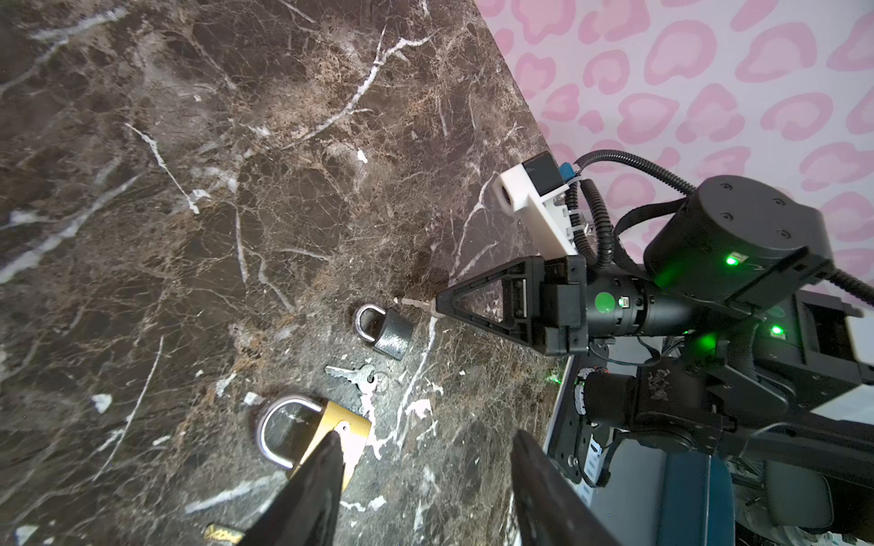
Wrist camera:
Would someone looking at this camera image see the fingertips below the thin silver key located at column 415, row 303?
yes
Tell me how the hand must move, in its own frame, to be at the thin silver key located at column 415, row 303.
left 0.2 inches, down 2.4 inches, forward 6.9 inches
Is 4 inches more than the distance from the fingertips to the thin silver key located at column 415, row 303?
no
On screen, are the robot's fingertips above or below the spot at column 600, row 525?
above
